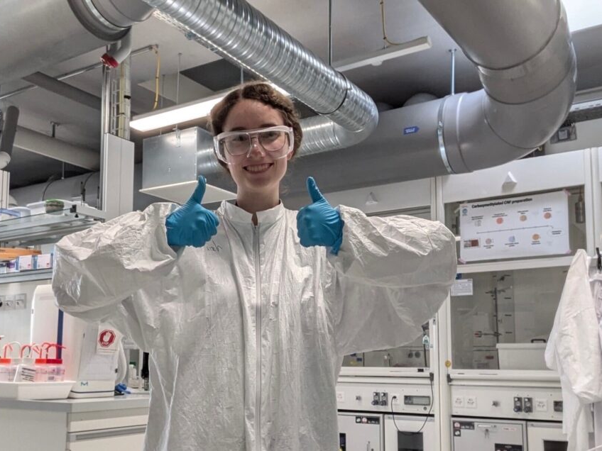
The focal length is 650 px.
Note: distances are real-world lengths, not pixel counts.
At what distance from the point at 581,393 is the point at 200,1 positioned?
106 inches

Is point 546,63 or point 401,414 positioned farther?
point 401,414

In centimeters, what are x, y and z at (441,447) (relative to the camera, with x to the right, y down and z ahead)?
(92, 146, 429)

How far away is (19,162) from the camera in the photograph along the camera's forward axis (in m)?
7.35

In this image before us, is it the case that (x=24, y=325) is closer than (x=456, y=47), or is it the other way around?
(x=24, y=325)

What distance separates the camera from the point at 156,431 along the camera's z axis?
52.6 inches

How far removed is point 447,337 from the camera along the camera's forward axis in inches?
174

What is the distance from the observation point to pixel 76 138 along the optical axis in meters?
6.69

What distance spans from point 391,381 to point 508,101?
209 centimetres

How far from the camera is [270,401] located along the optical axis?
51.7 inches

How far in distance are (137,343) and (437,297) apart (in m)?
0.66

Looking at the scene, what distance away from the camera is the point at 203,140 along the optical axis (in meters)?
4.89

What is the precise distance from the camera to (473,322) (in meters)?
4.53

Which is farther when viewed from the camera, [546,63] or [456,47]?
[456,47]

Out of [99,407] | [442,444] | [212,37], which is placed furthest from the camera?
[442,444]

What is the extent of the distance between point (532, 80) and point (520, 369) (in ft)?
6.28

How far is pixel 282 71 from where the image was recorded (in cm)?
346

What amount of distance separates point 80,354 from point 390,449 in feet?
8.55

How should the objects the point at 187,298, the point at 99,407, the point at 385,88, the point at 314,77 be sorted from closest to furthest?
1. the point at 187,298
2. the point at 99,407
3. the point at 314,77
4. the point at 385,88

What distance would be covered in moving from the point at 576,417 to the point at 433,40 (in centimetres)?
265

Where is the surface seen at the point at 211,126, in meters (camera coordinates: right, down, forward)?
(-0.22, -0.24, 1.58)

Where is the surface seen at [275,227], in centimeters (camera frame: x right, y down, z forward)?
(-6, 0, 147)

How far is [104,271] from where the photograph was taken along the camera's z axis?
4.08ft
